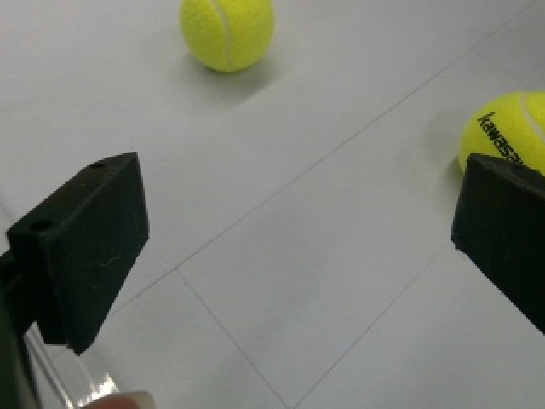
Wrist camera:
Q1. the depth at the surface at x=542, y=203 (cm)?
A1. It's 7.2 cm away.

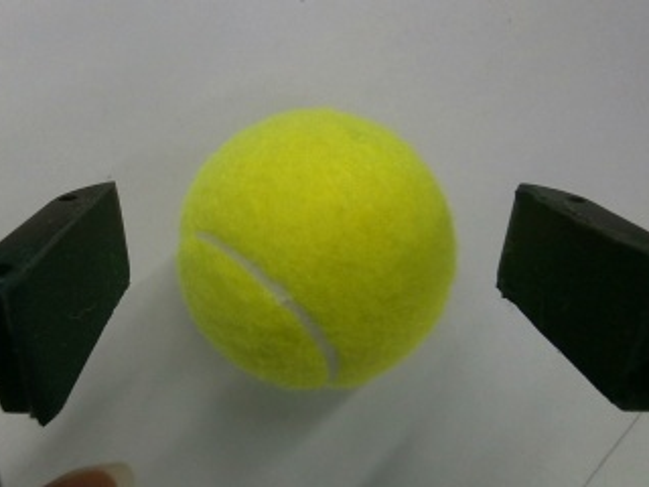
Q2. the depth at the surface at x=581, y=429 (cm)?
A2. It's 15.4 cm away.

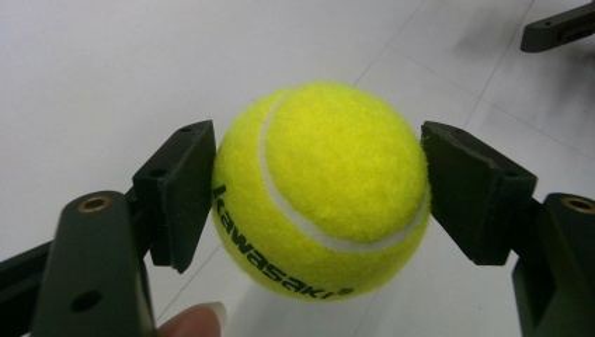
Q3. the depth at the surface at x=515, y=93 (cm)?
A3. It's 27.0 cm away.

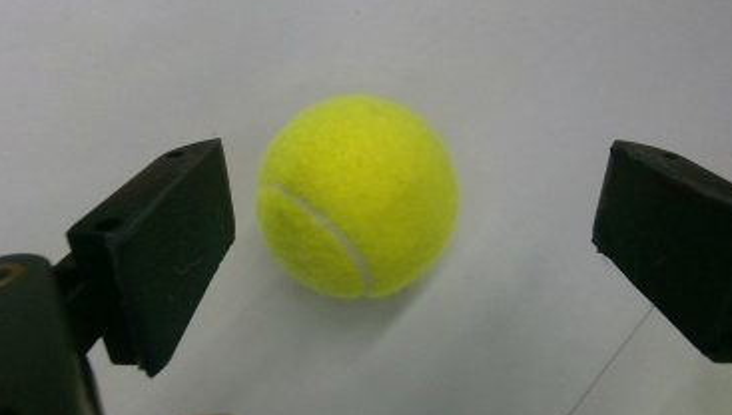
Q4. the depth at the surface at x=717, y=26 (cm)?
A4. It's 22.7 cm away.

